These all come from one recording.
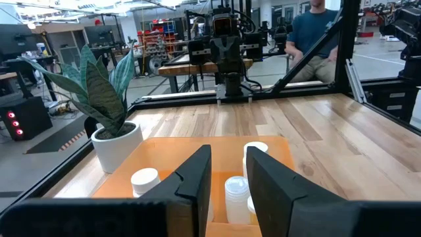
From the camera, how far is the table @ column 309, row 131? ~0.505 m.
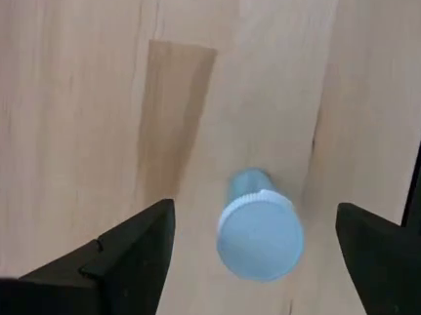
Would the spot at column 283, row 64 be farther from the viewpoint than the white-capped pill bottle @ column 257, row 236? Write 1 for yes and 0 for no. 1
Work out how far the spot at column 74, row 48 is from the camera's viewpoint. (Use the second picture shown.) ~0.161 m.
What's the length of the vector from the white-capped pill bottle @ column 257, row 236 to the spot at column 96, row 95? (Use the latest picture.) ~0.111 m.
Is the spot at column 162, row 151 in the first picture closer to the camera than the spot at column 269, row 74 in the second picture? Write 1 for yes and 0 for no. 0
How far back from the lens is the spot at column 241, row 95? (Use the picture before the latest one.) ~0.752 m.
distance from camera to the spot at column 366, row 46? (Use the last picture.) ~0.150 m.
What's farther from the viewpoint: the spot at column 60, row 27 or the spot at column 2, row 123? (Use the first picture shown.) The spot at column 60, row 27.
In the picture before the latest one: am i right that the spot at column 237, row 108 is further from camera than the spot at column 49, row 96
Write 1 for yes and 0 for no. 0
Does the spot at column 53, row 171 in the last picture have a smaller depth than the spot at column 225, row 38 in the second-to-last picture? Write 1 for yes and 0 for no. 1
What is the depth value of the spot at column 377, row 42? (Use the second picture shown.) ~0.150 m.
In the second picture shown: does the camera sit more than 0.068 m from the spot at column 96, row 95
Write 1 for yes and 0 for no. 1
